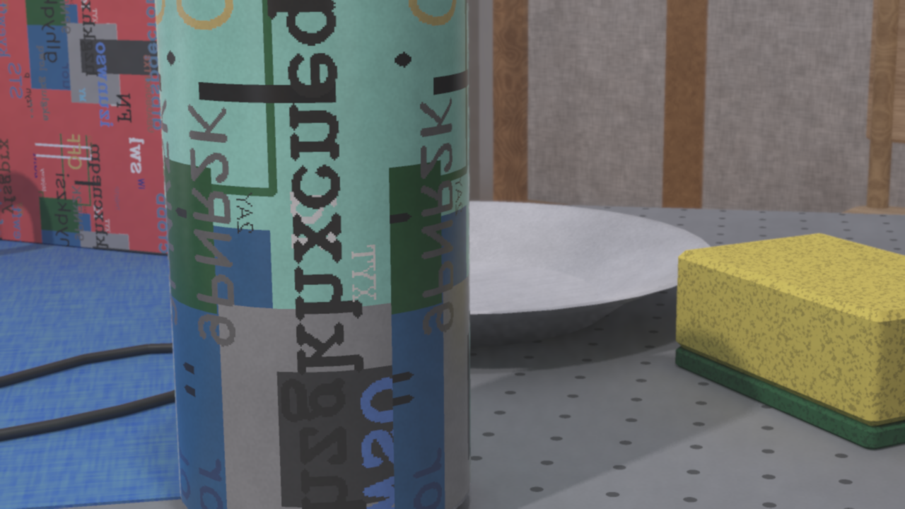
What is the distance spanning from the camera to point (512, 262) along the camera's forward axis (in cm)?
55.7

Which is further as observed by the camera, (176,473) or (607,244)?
(607,244)

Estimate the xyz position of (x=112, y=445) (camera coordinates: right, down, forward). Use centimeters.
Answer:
(-8.7, 4.9, 37.6)

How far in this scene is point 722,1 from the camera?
4.028 m

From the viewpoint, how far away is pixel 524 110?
12.307ft

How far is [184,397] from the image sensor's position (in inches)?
12.37

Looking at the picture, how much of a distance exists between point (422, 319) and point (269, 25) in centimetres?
6.8

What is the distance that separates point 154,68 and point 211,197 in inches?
11.65

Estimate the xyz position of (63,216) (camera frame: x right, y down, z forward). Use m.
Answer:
(-0.162, -0.016, 0.608)

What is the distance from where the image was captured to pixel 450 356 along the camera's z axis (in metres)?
0.313

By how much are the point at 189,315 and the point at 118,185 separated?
30.1cm

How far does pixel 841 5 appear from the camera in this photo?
3.839m

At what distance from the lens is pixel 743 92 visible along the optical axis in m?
4.042

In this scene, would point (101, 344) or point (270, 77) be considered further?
point (101, 344)

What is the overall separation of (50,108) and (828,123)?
352.9 centimetres

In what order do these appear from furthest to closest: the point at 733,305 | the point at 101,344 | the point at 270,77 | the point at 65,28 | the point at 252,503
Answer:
1. the point at 65,28
2. the point at 101,344
3. the point at 733,305
4. the point at 252,503
5. the point at 270,77

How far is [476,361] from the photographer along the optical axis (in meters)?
0.448
